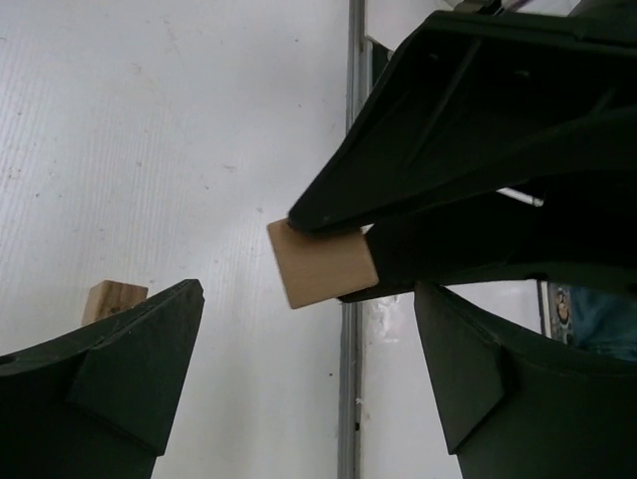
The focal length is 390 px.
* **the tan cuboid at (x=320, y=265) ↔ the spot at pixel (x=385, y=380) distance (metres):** 0.40
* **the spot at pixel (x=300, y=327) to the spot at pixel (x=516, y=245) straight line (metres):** 0.31
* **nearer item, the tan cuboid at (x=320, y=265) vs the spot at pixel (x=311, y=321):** tan cuboid at (x=320, y=265)
